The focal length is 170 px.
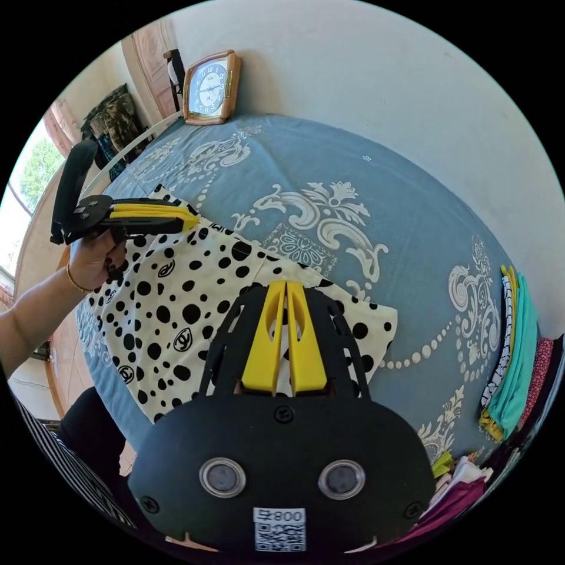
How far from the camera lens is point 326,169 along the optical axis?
30.2 centimetres

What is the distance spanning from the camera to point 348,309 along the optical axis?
19.9 centimetres

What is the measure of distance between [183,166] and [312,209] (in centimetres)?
42.8

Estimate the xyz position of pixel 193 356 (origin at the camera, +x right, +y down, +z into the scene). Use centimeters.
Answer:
(-12.6, 9.8, 20.7)

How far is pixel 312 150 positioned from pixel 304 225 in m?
0.25

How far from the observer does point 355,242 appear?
9.73 inches

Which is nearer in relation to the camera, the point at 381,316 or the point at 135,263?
the point at 381,316

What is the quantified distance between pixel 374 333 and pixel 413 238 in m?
0.21

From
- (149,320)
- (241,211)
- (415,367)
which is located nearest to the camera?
(415,367)

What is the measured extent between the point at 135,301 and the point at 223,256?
19.1cm

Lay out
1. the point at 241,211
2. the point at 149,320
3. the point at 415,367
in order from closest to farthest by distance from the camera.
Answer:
the point at 415,367, the point at 149,320, the point at 241,211

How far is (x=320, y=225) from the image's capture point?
259 millimetres

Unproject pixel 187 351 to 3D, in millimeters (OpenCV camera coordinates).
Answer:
(-139, 92, 210)

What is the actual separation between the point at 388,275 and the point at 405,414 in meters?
0.22

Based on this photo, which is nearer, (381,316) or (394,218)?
(381,316)

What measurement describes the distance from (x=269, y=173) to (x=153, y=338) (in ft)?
1.27

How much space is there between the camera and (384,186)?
27.9 centimetres

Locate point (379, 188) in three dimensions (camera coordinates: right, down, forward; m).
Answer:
(0.209, -0.211, 0.278)

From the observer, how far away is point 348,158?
1.026ft

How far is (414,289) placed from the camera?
8.47 inches

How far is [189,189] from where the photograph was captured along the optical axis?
324 millimetres

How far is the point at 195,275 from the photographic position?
243 mm
